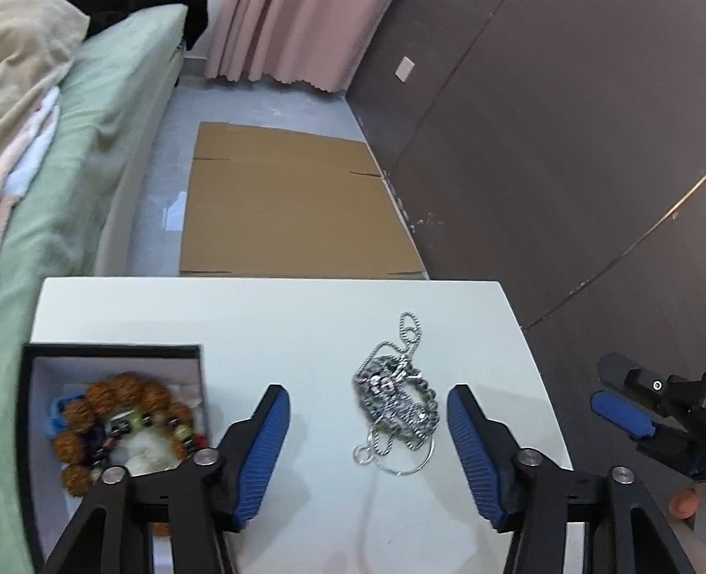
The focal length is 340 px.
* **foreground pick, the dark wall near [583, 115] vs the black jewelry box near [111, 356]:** The black jewelry box
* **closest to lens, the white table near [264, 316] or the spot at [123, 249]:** The white table near [264, 316]
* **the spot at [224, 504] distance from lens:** 6.1 centimeters
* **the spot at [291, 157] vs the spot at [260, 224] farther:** The spot at [291, 157]
